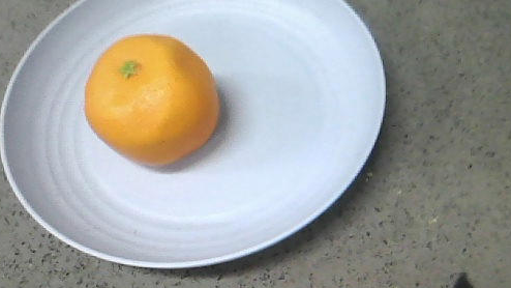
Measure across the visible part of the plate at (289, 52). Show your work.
Physical size ≈ 22.0 cm
Edge pixels: (0, 117), (382, 117)
Size in pixels = 382 − 0 = 382 px
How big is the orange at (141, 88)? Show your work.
Physical size ≈ 7.1 cm
Edge pixels: (105, 52), (199, 146)
Size in pixels = √((199 − 105)² + (146 − 52)²) = 133 px
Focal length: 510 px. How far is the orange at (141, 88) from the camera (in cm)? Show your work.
Distance = focal length × physical size ÷ size in pixels = 510 × 7.1 ÷ 133 = 27.2 cm
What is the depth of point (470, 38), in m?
0.343
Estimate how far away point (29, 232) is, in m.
0.302
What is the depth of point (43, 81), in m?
0.326
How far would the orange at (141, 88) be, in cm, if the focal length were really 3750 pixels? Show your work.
Distance = focal length × physical size ÷ size in pixels = 3750 × 7.1 ÷ 133 = 200.2 cm
